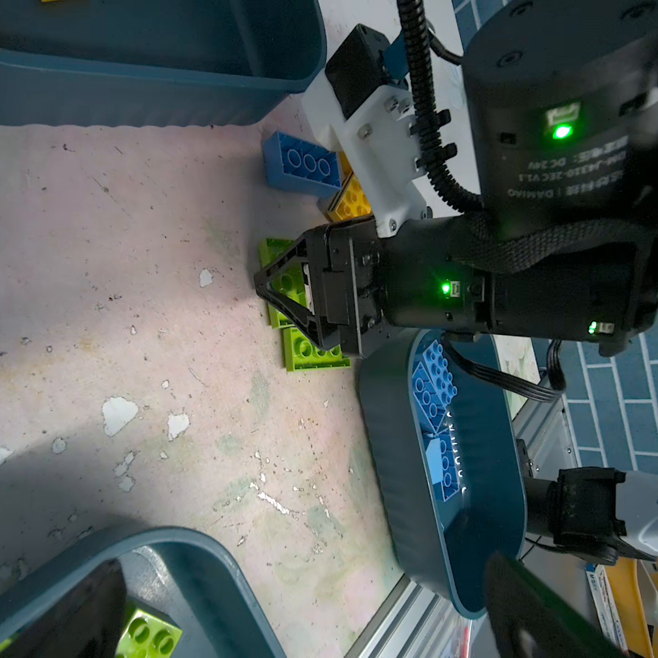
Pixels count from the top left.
the motor label seen at [555, 170] approach depth from the jaw tips	6.6 centimeters
sideways move to the motor label seen at [555, 170]	right: 8.0 centimeters
